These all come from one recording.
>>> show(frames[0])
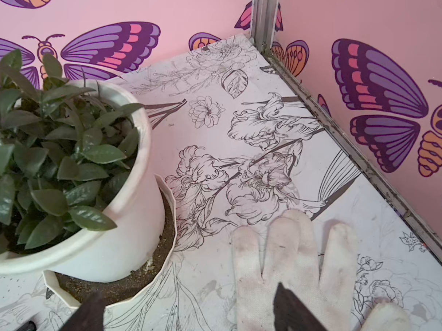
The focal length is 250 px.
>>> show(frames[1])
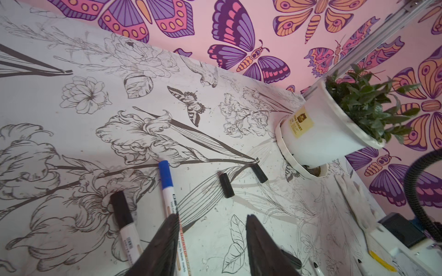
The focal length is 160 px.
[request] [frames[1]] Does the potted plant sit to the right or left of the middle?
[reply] Right
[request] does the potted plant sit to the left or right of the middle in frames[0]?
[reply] Left
